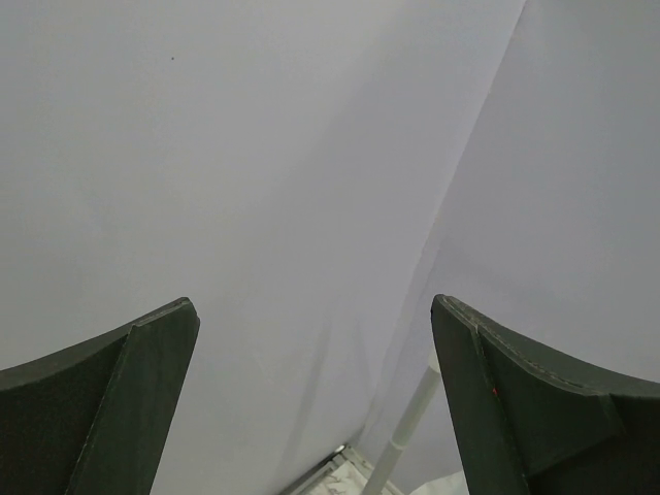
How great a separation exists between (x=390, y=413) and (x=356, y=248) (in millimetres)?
479

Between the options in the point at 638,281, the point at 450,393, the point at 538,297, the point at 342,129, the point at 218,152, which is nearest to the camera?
the point at 450,393

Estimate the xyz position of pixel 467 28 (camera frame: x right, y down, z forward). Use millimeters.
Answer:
(171, -287, 512)

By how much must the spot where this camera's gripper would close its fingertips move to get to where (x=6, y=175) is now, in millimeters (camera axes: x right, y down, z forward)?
(-186, -64, 87)

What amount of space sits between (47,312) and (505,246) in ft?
1.953

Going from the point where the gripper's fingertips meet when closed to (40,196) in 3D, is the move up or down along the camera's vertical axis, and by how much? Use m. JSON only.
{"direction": "up", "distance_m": 0.054}

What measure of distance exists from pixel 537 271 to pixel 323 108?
42.3 centimetres

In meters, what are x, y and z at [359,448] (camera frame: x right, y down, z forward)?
(0.060, 0.456, 0.939)

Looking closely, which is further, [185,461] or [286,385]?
[286,385]

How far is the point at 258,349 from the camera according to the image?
48.4 centimetres

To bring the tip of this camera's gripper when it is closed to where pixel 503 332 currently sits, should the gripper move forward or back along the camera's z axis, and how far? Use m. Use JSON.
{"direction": "back", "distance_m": 0.047}

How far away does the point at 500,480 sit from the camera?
91 mm

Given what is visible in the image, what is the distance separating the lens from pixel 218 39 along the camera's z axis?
29.2cm

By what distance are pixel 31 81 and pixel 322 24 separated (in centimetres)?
22.8

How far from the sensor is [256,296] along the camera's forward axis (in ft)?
1.438

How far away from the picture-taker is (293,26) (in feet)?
1.090

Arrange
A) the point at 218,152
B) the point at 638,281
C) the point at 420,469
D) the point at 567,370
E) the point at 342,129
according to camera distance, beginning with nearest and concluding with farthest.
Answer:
the point at 567,370
the point at 218,152
the point at 342,129
the point at 638,281
the point at 420,469

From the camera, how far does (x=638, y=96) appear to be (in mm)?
509

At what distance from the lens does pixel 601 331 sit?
567mm

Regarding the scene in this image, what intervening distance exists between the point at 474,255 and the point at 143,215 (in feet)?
1.735

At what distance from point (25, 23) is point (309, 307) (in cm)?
39.3

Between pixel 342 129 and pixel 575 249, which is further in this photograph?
pixel 575 249

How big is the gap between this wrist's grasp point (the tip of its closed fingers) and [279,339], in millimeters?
378

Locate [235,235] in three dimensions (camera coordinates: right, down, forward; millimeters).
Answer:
(-92, -16, 378)

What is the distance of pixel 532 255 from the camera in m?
0.615

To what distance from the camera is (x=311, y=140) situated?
39.9 centimetres
